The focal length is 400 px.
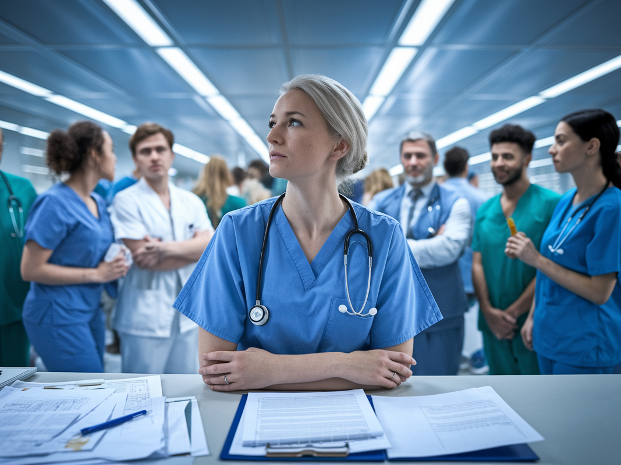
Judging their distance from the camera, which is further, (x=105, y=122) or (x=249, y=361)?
(x=105, y=122)

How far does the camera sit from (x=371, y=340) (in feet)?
3.72

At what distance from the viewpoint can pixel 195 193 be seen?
3.05 metres

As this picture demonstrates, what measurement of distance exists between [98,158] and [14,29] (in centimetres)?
206

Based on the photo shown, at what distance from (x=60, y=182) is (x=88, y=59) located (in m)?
2.40

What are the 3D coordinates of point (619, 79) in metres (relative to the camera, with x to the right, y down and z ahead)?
(3.28, -1.62, 4.29)

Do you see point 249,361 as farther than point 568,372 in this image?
No

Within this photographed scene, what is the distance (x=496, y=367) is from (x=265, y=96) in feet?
13.4

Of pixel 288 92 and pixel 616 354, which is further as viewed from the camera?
pixel 616 354

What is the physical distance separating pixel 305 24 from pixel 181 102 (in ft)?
9.14

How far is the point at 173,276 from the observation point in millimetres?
2023

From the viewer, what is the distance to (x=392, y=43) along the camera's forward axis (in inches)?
132

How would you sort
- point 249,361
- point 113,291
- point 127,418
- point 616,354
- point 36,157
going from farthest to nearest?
point 36,157
point 113,291
point 616,354
point 249,361
point 127,418

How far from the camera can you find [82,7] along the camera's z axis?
8.79ft

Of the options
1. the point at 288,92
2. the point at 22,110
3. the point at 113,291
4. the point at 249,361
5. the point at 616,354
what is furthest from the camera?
the point at 22,110

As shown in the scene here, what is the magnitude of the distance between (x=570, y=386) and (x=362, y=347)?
1.75 feet

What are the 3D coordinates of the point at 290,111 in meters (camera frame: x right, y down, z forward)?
(-0.06, -0.35, 1.15)

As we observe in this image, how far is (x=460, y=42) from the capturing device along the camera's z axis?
330cm

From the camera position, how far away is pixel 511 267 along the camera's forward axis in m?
2.13

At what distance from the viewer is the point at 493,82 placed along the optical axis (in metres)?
4.34

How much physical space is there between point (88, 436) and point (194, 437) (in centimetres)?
20

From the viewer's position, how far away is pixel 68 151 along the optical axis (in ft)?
6.05

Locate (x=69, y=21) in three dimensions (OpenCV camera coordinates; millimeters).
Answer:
(-1766, -1546, 2870)
